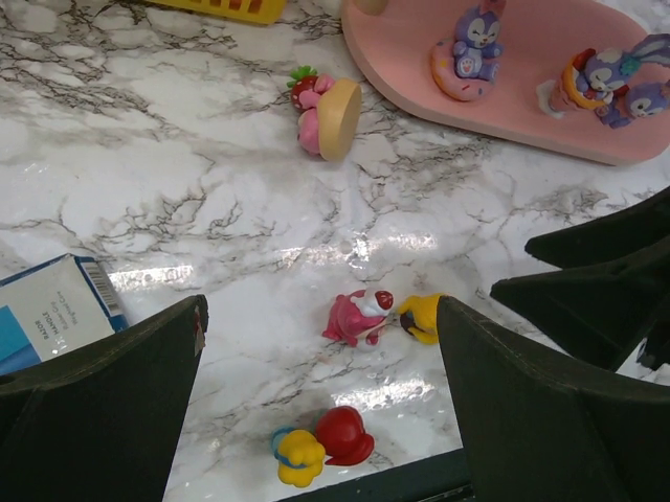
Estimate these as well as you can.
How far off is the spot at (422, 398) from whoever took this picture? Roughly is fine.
13in, roughly.
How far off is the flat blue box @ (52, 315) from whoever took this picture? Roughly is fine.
9in, roughly.
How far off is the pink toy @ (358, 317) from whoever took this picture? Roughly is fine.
11in, roughly.
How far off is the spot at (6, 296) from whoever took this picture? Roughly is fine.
9in, roughly.
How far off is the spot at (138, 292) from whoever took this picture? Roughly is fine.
11in, roughly.
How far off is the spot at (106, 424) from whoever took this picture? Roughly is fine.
3in, roughly.
